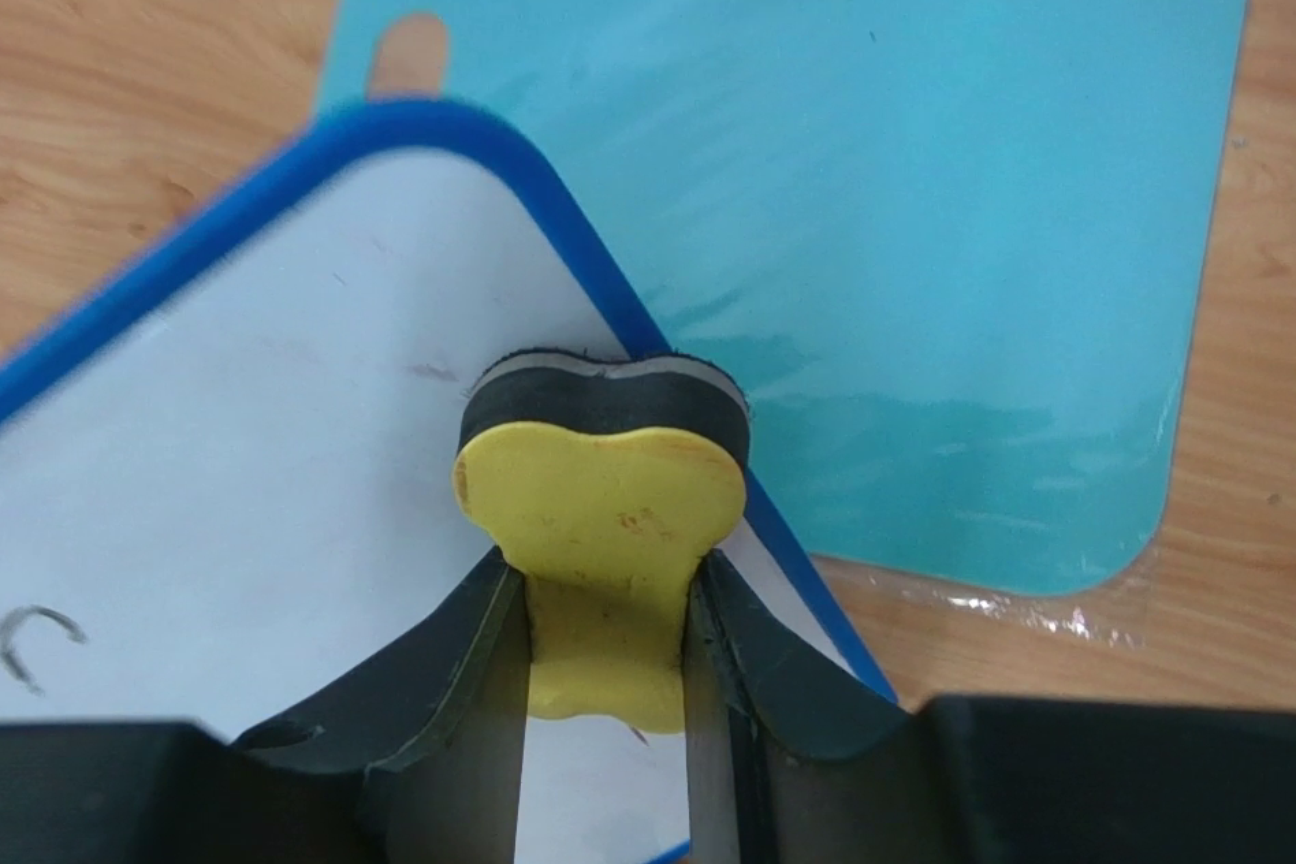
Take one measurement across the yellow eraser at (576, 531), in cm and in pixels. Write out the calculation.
True size ≈ 3.3 cm
Edge pixels: (466, 516), (710, 551)
Apparent size = √((710 − 466)² + (551 − 516)²) = 246 px
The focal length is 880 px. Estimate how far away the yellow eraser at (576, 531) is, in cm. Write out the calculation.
Depth = focal length × true size / apparent size = 880 × 3.3 / 246 = 11.8 cm
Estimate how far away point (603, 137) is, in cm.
30.1
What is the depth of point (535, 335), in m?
0.131
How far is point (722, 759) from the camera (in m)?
0.076
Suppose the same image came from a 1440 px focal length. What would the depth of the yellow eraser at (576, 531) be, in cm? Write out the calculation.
Depth = focal length × true size / apparent size = 1440 × 3.3 / 246 = 19.3 cm
